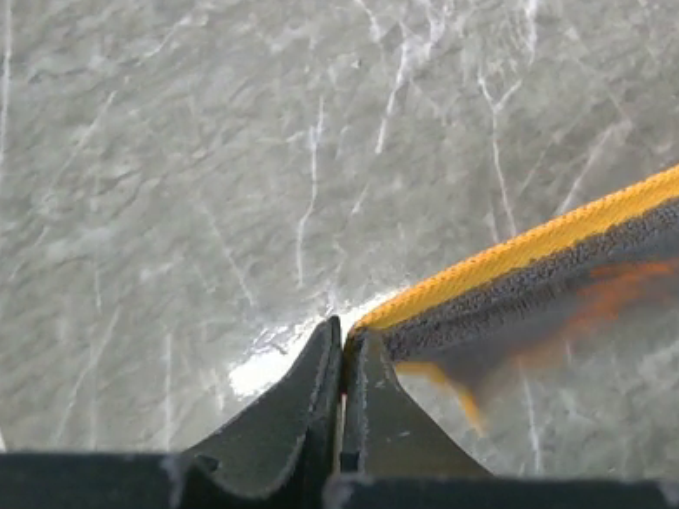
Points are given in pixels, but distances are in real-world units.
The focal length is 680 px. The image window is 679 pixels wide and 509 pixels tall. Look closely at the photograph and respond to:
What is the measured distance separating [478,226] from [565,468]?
0.527 ft

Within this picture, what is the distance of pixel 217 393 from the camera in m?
0.448

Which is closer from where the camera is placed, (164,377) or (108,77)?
(164,377)

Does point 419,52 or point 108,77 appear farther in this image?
point 108,77

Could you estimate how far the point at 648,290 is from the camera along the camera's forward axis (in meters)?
0.419

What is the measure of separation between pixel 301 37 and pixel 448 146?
0.133m

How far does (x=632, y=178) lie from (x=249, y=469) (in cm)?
41.8

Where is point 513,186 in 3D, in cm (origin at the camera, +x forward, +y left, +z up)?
(44.3, -11.5, 4.5)

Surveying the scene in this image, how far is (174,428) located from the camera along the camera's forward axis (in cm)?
44.8

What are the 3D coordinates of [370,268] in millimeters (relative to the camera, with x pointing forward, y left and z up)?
(448, -21, -9)

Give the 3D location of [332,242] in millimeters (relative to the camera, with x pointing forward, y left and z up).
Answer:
(454, 4, 8)

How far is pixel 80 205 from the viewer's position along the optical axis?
0.485 metres

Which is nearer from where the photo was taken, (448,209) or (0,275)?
(448,209)

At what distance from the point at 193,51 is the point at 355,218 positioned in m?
0.172

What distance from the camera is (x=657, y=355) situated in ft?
1.350

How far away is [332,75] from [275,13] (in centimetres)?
6.5

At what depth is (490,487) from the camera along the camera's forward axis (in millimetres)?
33

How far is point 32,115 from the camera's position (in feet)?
1.652

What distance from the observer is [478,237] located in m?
0.441

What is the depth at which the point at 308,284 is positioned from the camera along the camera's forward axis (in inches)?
17.78

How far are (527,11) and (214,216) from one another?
0.257 meters
